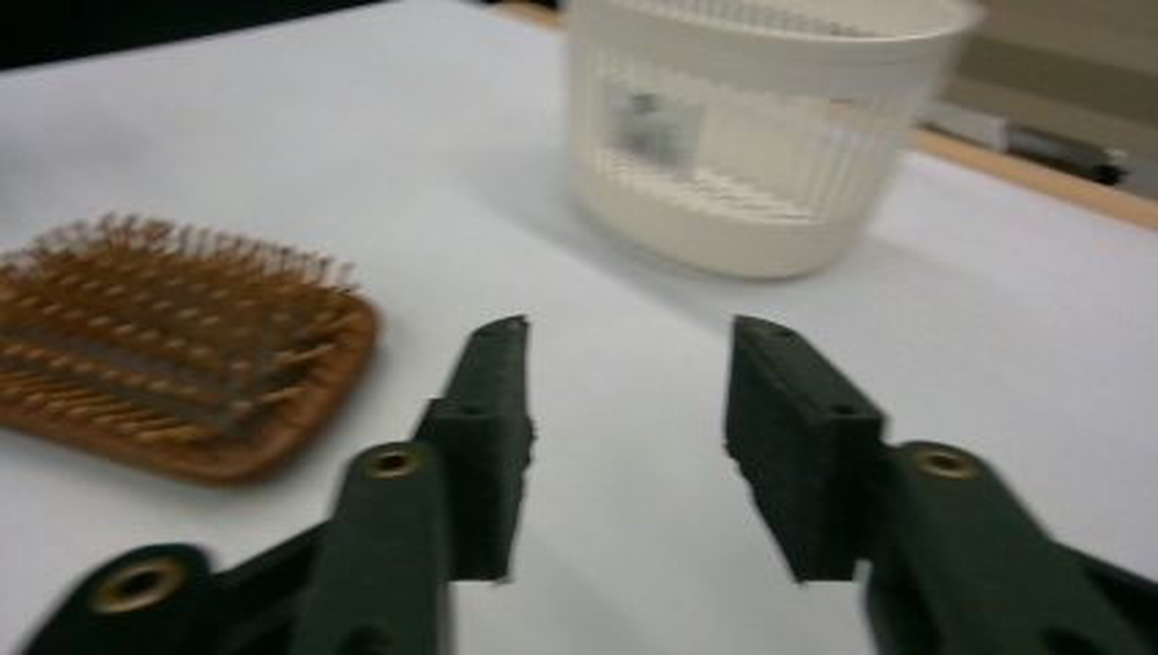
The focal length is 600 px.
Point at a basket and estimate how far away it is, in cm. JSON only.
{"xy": [738, 151], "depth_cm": 21.1}
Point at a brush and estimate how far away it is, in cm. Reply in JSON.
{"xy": [176, 356], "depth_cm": 17.7}
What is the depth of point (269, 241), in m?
0.260
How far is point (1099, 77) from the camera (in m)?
1.056
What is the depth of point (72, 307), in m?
0.189
